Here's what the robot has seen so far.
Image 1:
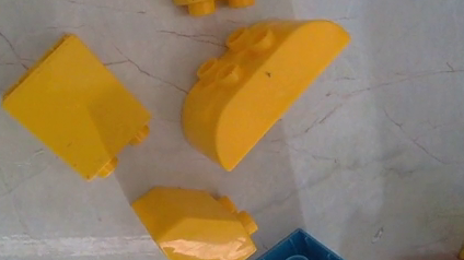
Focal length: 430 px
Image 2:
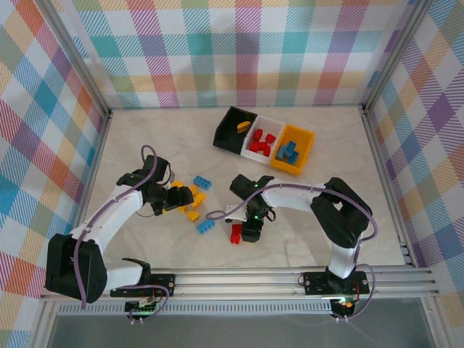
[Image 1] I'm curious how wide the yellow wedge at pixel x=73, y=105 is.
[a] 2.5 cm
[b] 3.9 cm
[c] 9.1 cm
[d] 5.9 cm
[b] 3.9 cm
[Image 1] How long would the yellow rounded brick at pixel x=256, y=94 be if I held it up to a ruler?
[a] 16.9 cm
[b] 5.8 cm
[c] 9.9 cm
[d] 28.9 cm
[b] 5.8 cm
